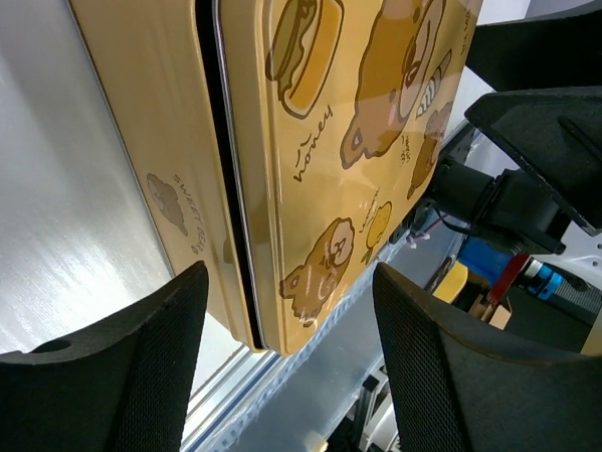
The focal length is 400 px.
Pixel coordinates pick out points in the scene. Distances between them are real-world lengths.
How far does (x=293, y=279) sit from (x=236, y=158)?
6.1 centimetres

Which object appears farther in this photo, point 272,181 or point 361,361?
point 361,361

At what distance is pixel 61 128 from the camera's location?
12.8 centimetres

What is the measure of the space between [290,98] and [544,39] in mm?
210

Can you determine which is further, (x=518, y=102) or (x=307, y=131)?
(x=518, y=102)

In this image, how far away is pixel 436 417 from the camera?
0.08 metres

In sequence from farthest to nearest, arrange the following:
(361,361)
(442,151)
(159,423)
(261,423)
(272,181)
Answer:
(361,361) > (442,151) > (261,423) > (272,181) > (159,423)

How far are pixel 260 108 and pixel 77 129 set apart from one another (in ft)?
0.25

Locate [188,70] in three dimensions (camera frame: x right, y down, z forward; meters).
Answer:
(-0.027, -0.037, 0.093)

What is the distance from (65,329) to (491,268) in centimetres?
98.8

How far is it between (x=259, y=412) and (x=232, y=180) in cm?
35.1

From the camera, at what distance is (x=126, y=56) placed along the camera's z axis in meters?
0.11

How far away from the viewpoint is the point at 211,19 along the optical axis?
8.6 centimetres

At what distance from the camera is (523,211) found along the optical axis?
410 millimetres

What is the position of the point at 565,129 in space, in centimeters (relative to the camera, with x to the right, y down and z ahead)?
(11.0, -4.0, 16.3)

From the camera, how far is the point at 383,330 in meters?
0.13

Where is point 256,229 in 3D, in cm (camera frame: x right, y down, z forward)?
(-1.4, 0.1, 12.9)

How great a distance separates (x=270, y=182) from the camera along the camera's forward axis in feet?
0.37

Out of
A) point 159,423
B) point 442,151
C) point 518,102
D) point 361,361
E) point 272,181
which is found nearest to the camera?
point 159,423

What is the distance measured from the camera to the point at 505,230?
0.42 meters

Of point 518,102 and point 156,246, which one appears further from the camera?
point 156,246

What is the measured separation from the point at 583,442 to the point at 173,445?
0.302 feet

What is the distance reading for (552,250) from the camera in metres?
0.40
